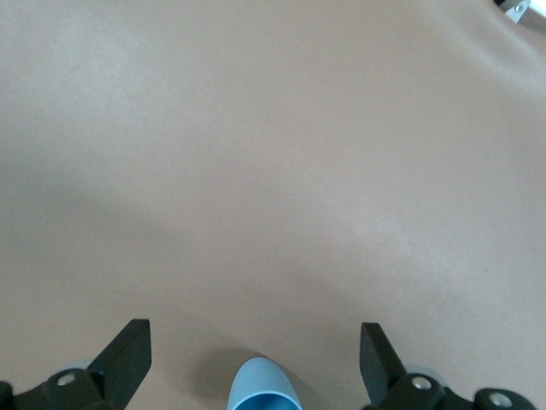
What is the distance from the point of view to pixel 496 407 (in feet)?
0.304

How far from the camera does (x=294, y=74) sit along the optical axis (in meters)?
0.434

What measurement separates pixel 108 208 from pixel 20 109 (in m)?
0.147

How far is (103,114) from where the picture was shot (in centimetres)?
41.4

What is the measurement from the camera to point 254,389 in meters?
0.340

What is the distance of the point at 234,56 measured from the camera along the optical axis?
1.402 ft

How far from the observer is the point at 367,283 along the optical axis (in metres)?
0.443

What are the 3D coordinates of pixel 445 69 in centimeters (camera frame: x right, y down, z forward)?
(22.0, -17.3, 45.1)

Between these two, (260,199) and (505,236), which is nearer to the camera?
(260,199)

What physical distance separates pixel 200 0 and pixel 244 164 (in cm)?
20.1

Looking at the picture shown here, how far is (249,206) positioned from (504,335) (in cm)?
37.6

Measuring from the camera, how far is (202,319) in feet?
1.398

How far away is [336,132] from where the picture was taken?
1.441 ft

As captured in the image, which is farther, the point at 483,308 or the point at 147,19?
the point at 483,308

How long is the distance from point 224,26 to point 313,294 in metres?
0.340

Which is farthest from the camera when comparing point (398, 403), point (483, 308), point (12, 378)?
point (483, 308)

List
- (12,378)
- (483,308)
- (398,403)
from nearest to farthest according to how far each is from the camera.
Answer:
(398,403), (12,378), (483,308)

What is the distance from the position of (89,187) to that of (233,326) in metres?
0.234

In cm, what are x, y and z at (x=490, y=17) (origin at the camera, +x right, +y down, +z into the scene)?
(28.2, -24.4, 45.7)

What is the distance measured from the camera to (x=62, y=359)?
412 millimetres

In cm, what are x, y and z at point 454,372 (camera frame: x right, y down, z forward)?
(23.5, 21.7, 45.5)
